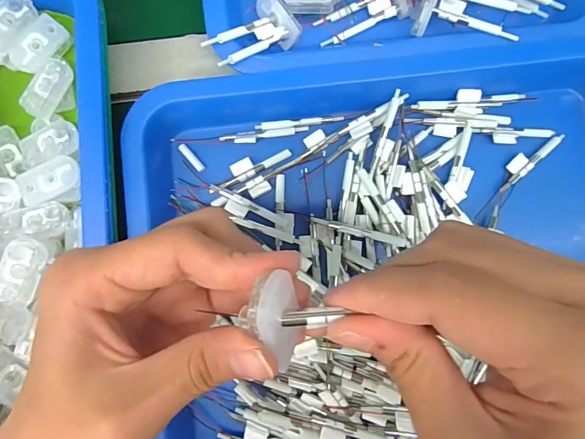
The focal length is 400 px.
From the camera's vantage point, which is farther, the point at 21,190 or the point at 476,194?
the point at 476,194

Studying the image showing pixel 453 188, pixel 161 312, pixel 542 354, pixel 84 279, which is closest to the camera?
pixel 542 354

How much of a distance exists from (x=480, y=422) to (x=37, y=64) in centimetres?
28.3

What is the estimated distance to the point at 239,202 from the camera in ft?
0.85

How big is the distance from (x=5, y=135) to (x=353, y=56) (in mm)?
227

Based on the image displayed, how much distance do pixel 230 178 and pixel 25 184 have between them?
123mm

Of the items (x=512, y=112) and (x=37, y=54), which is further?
(x=512, y=112)

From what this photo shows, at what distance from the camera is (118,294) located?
12.7 centimetres

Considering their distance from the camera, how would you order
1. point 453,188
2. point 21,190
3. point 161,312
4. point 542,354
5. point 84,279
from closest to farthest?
point 542,354, point 84,279, point 161,312, point 21,190, point 453,188

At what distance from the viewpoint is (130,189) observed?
238 millimetres

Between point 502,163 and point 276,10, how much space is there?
0.18 metres

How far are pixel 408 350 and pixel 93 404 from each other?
96 millimetres

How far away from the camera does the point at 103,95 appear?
0.23 metres

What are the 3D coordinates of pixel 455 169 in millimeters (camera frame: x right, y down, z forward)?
(107, -33, 267)

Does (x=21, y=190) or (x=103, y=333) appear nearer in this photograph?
(x=103, y=333)

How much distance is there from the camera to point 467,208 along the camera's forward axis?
271 millimetres

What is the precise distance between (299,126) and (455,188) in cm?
11.0

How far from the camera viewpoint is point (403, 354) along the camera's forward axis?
4.89 inches

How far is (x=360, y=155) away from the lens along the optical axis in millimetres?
265

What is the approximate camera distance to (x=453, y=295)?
104 millimetres

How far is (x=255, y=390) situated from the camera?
0.26 meters

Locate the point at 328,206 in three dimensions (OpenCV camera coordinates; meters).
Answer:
(0.024, -0.009, 0.267)

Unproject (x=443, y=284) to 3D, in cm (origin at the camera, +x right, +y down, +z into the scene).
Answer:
(3.9, 1.6, 10.7)
